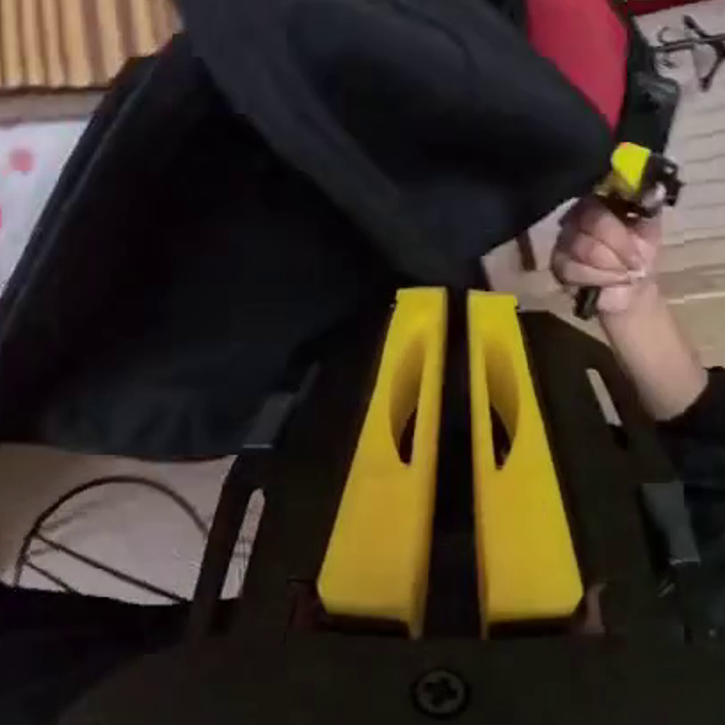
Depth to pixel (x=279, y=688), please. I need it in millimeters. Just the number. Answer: 52
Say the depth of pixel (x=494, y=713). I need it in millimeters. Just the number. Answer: 47
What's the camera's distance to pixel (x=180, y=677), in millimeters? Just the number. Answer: 54
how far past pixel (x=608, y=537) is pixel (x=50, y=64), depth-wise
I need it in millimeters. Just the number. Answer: 88
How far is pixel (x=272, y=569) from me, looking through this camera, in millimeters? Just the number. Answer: 70
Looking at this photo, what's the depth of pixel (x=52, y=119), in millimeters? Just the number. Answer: 162
